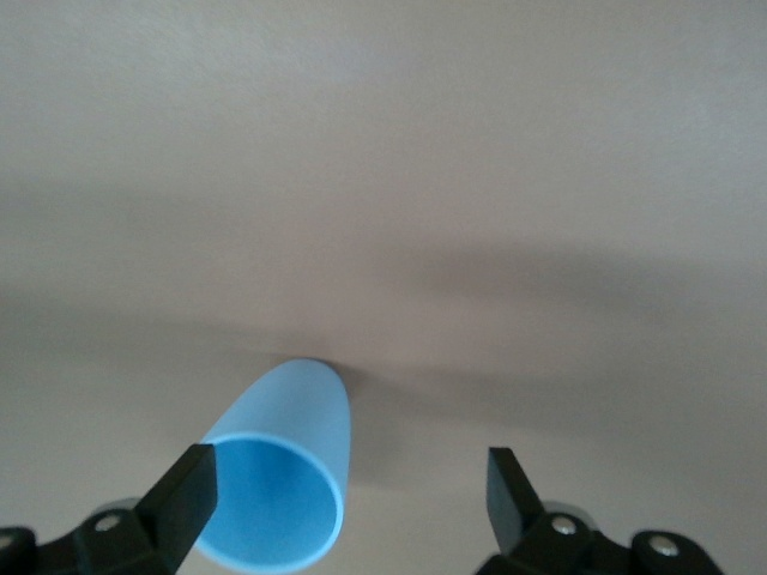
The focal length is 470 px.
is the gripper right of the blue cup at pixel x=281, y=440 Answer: Yes
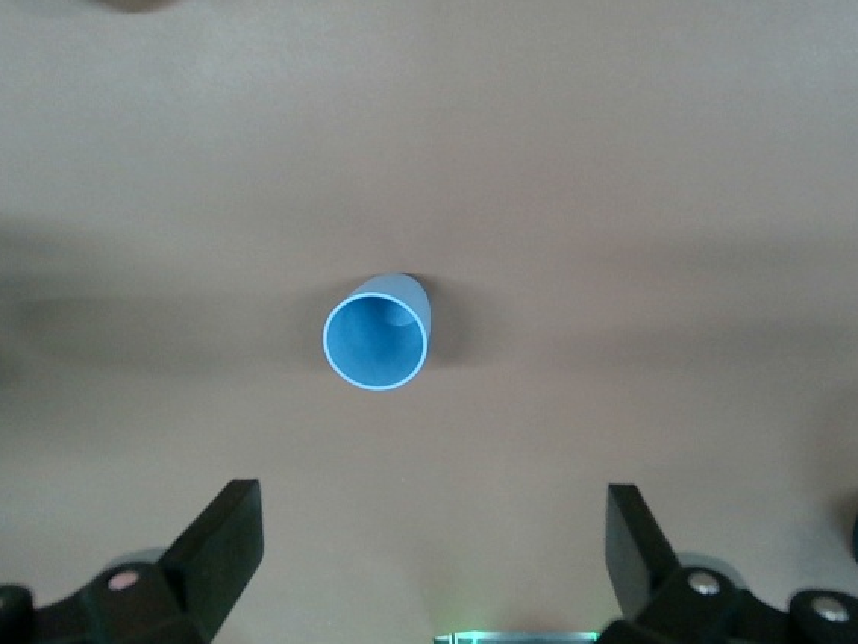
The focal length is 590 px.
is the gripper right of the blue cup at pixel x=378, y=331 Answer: Yes
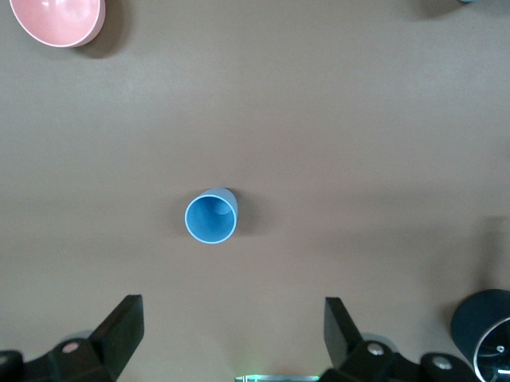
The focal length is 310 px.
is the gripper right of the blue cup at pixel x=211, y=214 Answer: Yes
